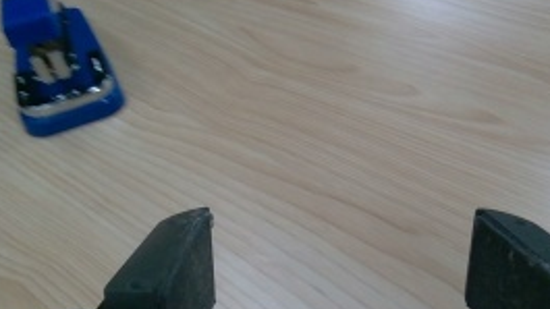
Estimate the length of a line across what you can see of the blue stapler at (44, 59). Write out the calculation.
Actual size ≈ 4.9 cm
Endpoints: (15, 69), (98, 43)
Size in the image = √((98 - 15)² + (69 - 43)²) = 87 px
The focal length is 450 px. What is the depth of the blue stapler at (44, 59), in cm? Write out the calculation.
Depth = focal length · actual size / size in the image = 450 · 4.9 / 87 = 25.3 cm
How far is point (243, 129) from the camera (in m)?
0.25
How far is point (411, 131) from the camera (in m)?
0.24
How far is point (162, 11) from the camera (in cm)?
34.7
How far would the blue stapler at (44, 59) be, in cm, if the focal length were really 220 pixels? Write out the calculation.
Depth = focal length · actual size / size in the image = 220 · 4.9 / 87 = 12.4 cm
